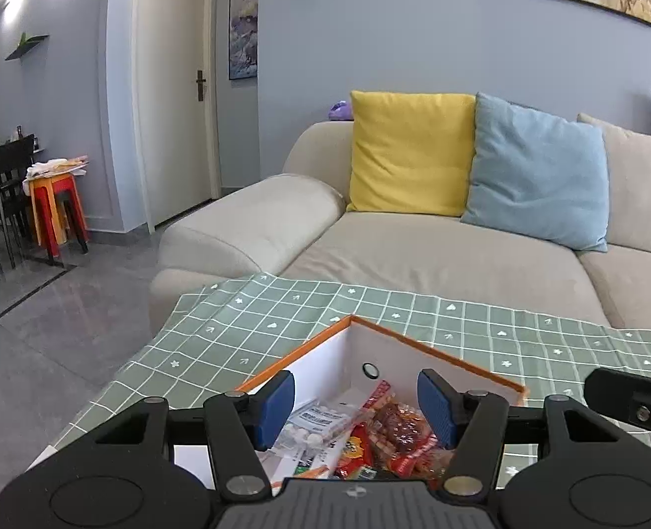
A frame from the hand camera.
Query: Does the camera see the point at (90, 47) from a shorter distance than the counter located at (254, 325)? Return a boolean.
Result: false
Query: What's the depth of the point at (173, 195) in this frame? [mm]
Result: 2459 millimeters
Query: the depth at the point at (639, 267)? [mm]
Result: 731 millimeters
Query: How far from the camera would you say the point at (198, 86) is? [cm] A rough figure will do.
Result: 250 centimeters
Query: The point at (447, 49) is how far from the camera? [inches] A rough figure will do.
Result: 45 inches
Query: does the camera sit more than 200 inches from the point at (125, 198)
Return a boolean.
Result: false
